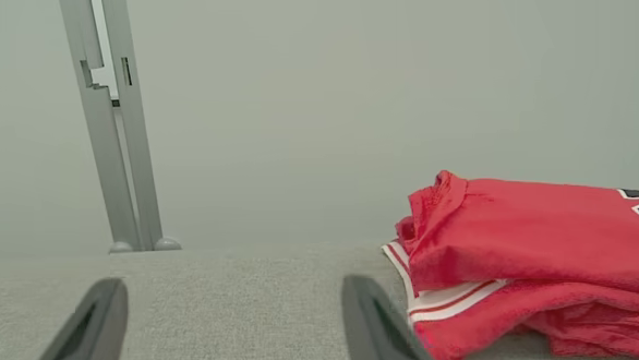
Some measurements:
[request] How far is point [139, 153] from me, looking through this camera, in inches? Number only.
[reply] 28.7
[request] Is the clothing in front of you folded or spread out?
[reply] It is folded into a small pile.
[request] So how much further back is point [146, 171] than the garment at [597, 275], then, in inches? Number only.
[reply] 16.8
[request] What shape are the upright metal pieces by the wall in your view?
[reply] Long, narrow bars
[request] Estimate depth: point [228, 138]. (Unit: inches) Number only.
[reply] 28.8
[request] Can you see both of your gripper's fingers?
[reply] Yes, both are visible.
[request] What's the camera depth reading for point [40, 37], in inches? Number only.
[reply] 26.1
